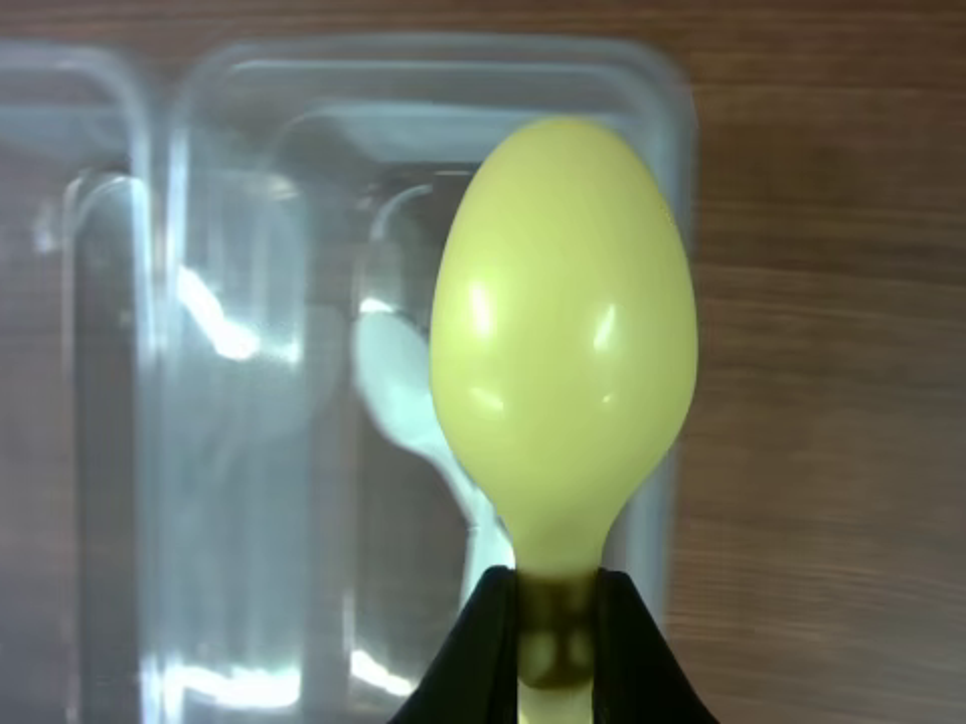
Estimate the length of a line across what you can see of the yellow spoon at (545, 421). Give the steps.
Actual size ≈ 3.3 cm
Endpoints: (439, 421), (681, 421)
Size in the image = 681 − 439 = 242 px
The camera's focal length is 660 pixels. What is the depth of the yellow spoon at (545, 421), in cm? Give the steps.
Depth = focal length × actual size ÷ size in the image = 660 × 3.3 ÷ 242 = 9.0 cm
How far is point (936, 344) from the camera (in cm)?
24.3
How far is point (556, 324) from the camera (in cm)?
8.4
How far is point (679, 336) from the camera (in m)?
0.088
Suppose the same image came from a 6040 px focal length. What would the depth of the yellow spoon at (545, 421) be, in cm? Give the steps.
Depth = focal length × actual size ÷ size in the image = 6040 × 3.3 ÷ 242 = 82.4 cm
